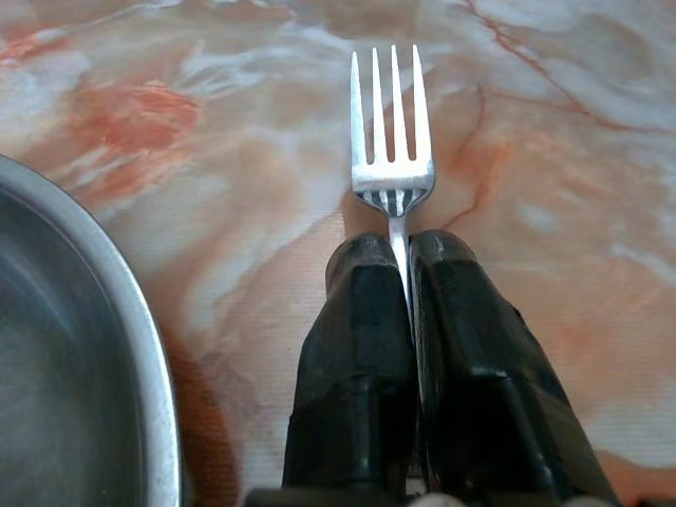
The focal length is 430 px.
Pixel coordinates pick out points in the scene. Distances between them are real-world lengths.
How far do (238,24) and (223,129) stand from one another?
0.082 metres

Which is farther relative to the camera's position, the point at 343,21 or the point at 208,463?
the point at 343,21

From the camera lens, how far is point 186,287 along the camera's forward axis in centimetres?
11.9

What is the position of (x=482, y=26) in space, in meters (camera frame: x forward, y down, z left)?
(0.219, -0.116, -0.080)

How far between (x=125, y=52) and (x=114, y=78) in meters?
0.022

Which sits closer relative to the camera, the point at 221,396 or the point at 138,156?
the point at 221,396

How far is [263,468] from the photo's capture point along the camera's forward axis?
0.093 m

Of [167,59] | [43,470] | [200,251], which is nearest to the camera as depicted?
[43,470]

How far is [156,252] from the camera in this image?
0.413ft

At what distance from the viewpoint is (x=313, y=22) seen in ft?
0.704

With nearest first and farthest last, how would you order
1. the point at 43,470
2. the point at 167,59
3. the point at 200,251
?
the point at 43,470 < the point at 200,251 < the point at 167,59

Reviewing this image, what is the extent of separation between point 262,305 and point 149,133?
0.088 m

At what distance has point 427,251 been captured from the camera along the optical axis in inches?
3.79

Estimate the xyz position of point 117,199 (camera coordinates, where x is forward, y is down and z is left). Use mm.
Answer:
(138, -16, 70)

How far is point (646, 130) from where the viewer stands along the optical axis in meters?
0.171

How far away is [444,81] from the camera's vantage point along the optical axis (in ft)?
0.611

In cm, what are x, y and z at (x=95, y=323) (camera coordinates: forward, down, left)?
(8.9, 1.6, 5.0)

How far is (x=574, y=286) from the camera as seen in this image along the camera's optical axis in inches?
4.85

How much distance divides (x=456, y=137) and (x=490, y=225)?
4.5 centimetres

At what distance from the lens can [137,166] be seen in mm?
148

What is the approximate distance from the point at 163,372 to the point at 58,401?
1.62 inches

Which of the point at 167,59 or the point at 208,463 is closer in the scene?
the point at 208,463
